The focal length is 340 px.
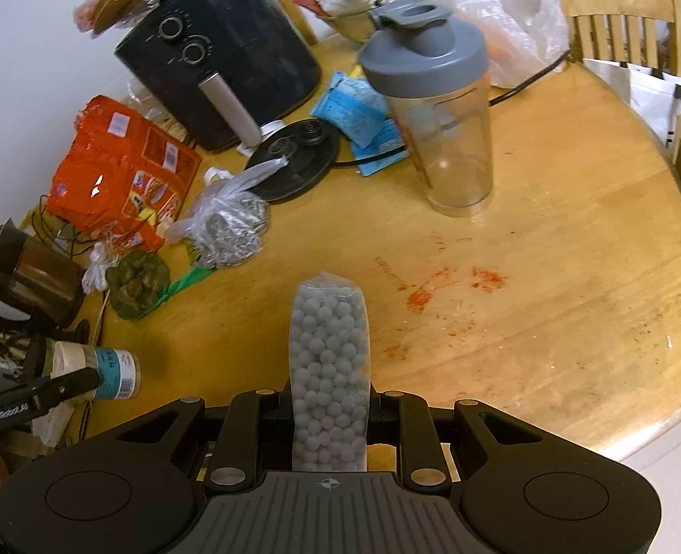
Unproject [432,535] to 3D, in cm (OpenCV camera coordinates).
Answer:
(1.5, 3.9, 4.0)

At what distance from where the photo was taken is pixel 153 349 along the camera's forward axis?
1.357 ft

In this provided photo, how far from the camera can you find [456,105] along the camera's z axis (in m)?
0.20

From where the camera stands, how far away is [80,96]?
1.979ft

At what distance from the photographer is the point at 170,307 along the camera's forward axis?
0.43 metres

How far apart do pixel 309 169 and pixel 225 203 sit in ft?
0.36

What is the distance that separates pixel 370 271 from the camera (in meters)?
0.33

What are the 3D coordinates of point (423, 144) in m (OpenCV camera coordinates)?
(0.064, -0.101, 0.243)

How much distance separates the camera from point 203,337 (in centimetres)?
38.2

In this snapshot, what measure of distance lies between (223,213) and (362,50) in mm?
256

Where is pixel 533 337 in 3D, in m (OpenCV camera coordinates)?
(0.156, 0.047, 0.241)

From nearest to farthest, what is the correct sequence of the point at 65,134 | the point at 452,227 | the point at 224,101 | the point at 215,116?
the point at 452,227, the point at 224,101, the point at 215,116, the point at 65,134

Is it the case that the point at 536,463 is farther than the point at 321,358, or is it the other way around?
the point at 321,358

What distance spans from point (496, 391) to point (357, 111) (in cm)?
34.1

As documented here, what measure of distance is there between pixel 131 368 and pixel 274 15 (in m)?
0.50

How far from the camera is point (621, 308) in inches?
8.44

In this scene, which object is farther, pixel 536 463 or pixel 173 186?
pixel 173 186

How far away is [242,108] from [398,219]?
275 mm

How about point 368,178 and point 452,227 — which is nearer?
point 452,227

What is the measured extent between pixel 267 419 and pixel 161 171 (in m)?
0.50

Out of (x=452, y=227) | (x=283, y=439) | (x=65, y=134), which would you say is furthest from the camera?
(x=65, y=134)

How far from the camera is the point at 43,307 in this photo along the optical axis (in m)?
0.52

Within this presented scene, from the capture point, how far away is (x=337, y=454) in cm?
9.0
